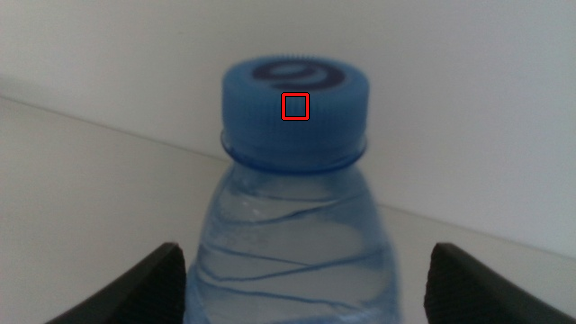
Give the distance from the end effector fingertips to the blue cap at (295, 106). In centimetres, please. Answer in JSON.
{"estimate_cm": 22.2}
